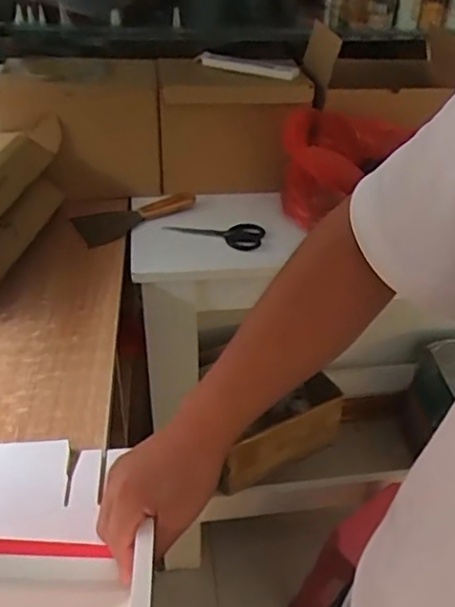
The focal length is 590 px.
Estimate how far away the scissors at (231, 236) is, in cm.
90.8
